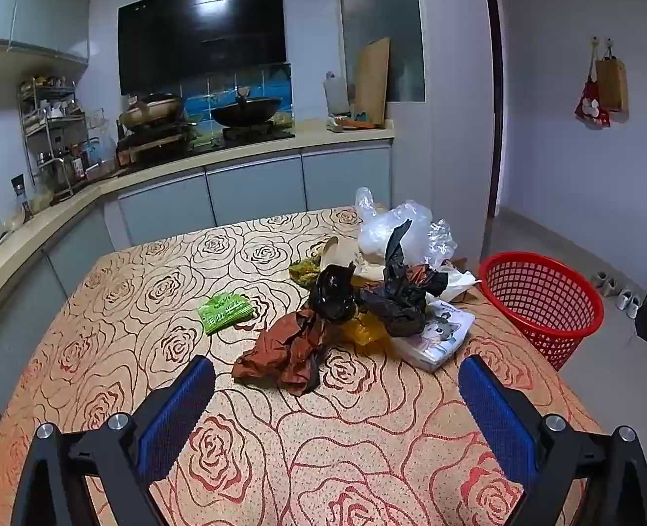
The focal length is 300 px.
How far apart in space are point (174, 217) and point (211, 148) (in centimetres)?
29.9

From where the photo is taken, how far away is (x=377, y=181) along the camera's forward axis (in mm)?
1236

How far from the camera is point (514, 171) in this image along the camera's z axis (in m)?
2.019

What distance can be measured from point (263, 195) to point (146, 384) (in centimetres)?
94.5

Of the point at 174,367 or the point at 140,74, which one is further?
the point at 140,74

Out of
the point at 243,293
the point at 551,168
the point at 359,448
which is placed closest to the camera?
the point at 359,448

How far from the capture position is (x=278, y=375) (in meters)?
0.243

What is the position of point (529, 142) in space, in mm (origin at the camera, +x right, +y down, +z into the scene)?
(1546, -939, 1779)

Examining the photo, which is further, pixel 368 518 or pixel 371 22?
pixel 371 22

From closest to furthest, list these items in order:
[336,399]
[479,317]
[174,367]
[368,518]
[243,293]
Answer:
[368,518]
[336,399]
[174,367]
[479,317]
[243,293]

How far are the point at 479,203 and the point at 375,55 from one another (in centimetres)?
76.9

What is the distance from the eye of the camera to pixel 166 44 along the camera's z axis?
3.382 feet

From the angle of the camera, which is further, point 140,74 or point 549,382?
point 140,74

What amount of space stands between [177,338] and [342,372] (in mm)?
196

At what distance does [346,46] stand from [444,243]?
155.6 cm

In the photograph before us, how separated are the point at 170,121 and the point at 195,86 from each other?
14.51 inches

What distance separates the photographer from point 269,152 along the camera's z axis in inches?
41.60

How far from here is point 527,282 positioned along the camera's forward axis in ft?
1.441

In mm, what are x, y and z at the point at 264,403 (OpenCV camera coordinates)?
(-52, 121, 239)

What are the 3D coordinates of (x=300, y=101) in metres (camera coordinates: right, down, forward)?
(-0.129, -0.885, 1.487)

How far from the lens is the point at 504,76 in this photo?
1743mm

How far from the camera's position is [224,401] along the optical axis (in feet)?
0.789

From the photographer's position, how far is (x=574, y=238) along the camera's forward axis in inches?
62.86
